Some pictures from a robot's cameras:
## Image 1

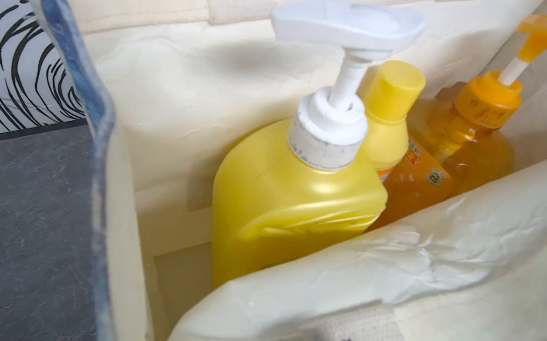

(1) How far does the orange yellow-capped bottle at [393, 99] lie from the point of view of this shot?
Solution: 7.3 in
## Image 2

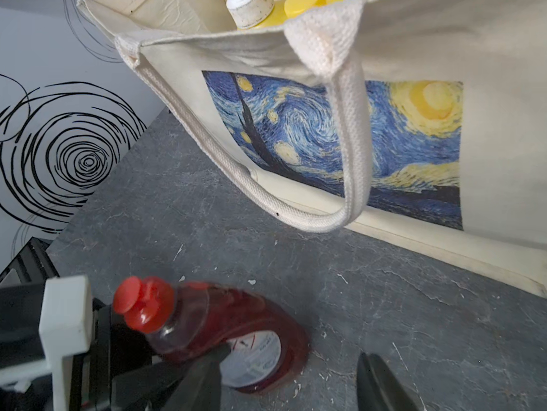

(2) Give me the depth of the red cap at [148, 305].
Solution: 8.0 in
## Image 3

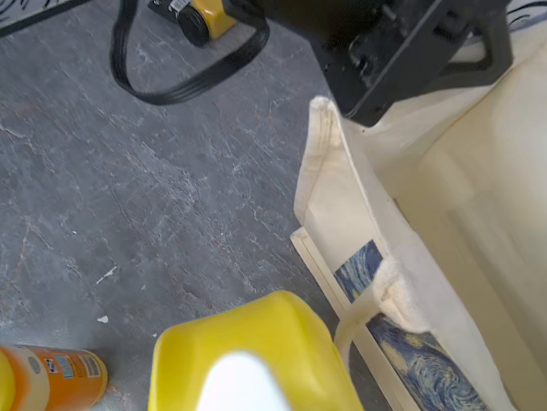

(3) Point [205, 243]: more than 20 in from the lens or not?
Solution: No
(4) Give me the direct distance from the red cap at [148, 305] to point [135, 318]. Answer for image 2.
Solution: 0.4 in
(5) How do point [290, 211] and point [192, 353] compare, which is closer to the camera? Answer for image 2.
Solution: Point [192, 353]
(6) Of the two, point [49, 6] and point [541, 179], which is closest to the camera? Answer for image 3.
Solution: Point [541, 179]
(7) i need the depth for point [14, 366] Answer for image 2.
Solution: 7.4 in
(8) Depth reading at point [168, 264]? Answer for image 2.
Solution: 19.6 in
